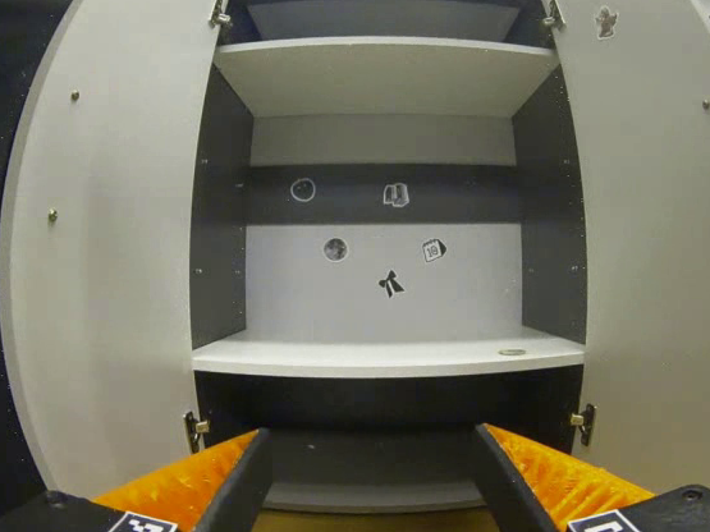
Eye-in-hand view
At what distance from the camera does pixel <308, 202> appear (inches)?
Measured from the camera, pixel <308, 202> is 26.6 inches away.
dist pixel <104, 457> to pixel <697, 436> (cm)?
The real-world distance between pixel <104, 457> and pixel <697, 436> is approximately 44.5 centimeters.
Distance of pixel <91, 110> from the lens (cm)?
Relative to the camera, pixel <91, 110> sits at a depth of 22.8 centimeters.
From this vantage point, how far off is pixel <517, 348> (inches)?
The camera sees pixel <517, 348> at a depth of 18.6 inches.
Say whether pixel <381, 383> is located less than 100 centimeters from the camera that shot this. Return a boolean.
True
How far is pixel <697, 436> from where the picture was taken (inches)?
Seen from the camera, pixel <697, 436> lies at a depth of 8.0 inches.
